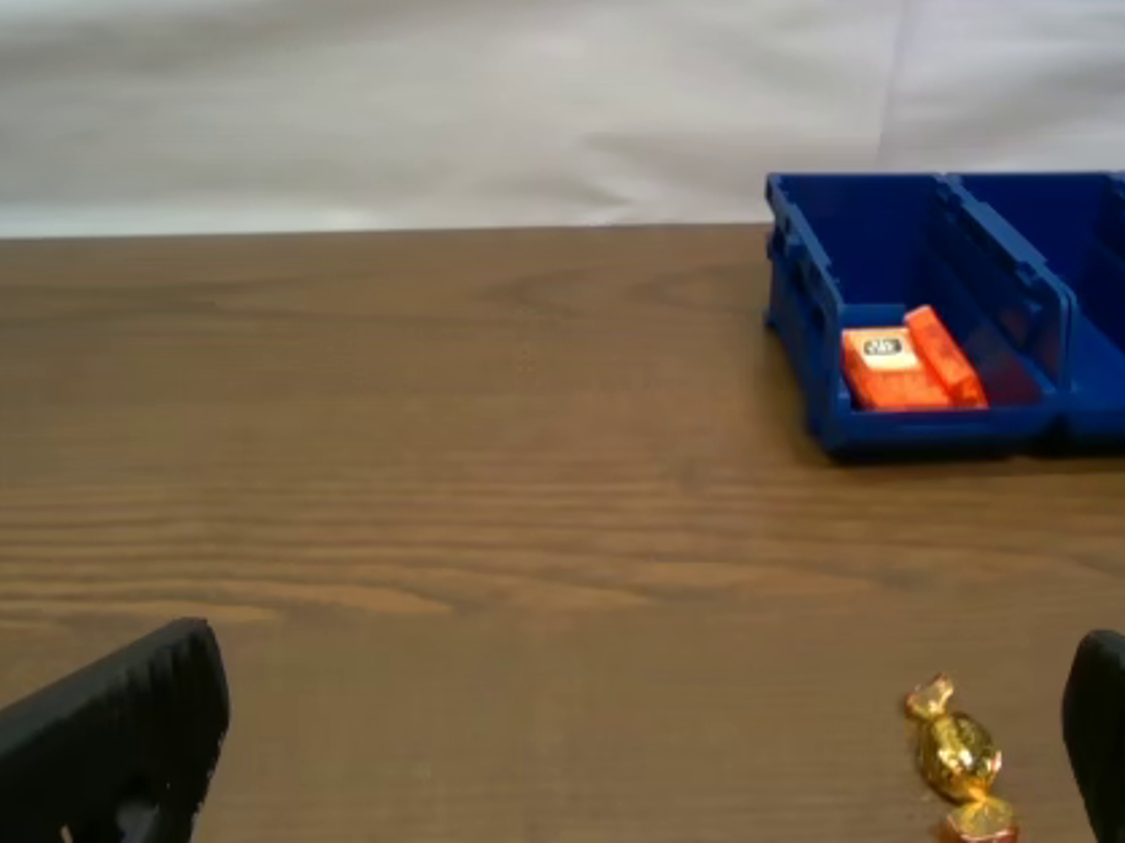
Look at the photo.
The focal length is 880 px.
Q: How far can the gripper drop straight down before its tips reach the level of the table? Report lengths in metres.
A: I'd estimate 0.166 m.
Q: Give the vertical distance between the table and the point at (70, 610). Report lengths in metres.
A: Its height is 0.000 m.
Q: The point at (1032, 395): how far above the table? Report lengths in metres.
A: Its height is 0.039 m.
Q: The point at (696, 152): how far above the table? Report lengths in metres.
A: Its height is 0.055 m.
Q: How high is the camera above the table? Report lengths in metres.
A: It's 0.247 m up.
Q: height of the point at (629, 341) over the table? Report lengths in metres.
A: Its height is 0.000 m.
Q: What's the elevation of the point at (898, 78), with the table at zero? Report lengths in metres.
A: Its height is 0.104 m.
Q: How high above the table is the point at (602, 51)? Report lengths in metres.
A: Its height is 0.121 m.
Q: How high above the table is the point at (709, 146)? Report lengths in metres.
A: Its height is 0.060 m.
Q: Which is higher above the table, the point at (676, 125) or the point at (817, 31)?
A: It's the point at (817, 31).
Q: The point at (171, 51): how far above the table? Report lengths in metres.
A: It's 0.122 m up.
